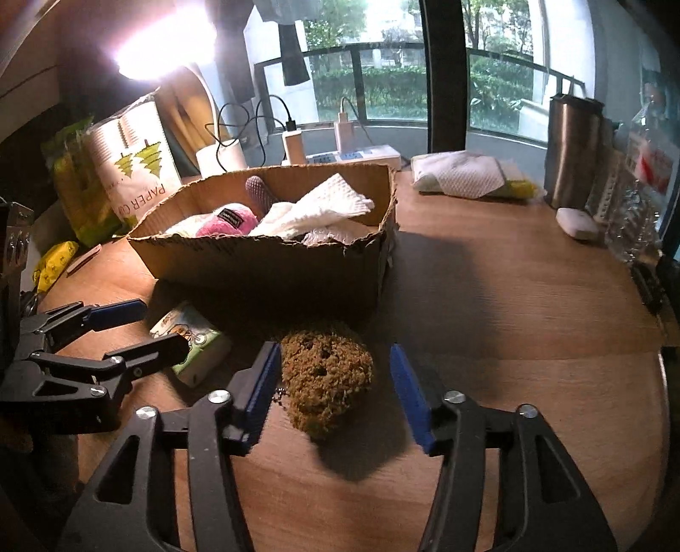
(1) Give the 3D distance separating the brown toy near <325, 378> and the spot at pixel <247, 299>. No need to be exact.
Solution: 12 centimeters
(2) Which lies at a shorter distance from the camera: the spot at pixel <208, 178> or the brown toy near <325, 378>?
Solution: The brown toy near <325, 378>
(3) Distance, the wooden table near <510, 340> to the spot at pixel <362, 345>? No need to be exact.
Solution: 11 centimeters
